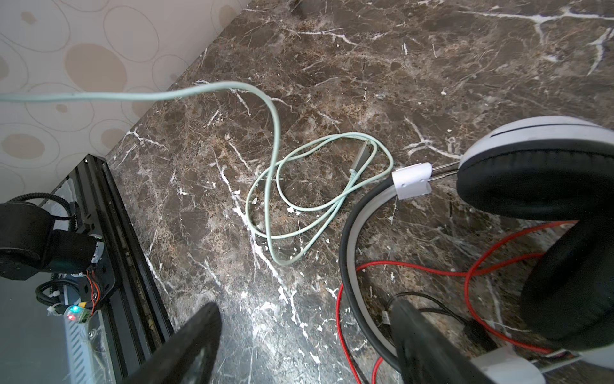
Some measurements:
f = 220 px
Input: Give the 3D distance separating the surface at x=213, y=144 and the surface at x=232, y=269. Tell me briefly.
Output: Just about 22.7 cm.
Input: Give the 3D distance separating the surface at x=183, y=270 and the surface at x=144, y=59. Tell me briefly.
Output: Just about 52.9 cm.
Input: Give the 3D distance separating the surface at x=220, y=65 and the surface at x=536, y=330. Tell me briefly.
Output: Just about 62.8 cm.
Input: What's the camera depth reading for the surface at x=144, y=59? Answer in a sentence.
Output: It's 54.5 cm away.
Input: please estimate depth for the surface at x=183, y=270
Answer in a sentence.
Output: I'd say 32.2 cm.
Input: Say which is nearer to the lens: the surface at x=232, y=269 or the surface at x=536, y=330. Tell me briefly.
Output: The surface at x=536, y=330, it seems.
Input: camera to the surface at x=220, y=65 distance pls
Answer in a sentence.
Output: The surface at x=220, y=65 sits about 50.9 cm away.
